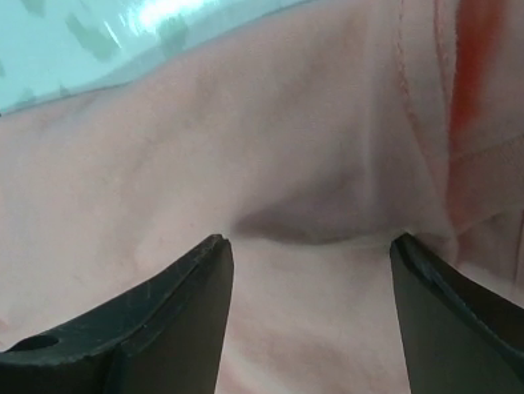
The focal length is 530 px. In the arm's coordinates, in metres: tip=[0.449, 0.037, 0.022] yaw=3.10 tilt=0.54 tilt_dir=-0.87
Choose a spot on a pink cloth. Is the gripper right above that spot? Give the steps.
Pink cloth: pixel (424, 103)
Spot straight below the gripper: (315, 239)
Gap right in the picture ~ 0.028 m
Gap up in the picture ~ 0.046 m
Picture right, in the arm's axes = (cos(yaw), sin(yaw)) = (cos(3.10), sin(3.10)) = (-0.999, 0.042)
Picture up, in the arm's axes = (-sin(yaw), cos(yaw)) = (-0.042, -0.999)
Move = gap right * picture right + gap up * picture up = 0.028 * (-0.999, 0.042) + 0.046 * (-0.042, -0.999) = (-0.030, -0.045) m
New position = tip + move = (0.449, 0.037) + (-0.030, -0.045) = (0.419, -0.008) m
Length of the move = sqrt((-0.030)**2 + (-0.045)**2) = 0.054 m
Lined up (within 0.02 m)? 0.054 >= 0.02, so no
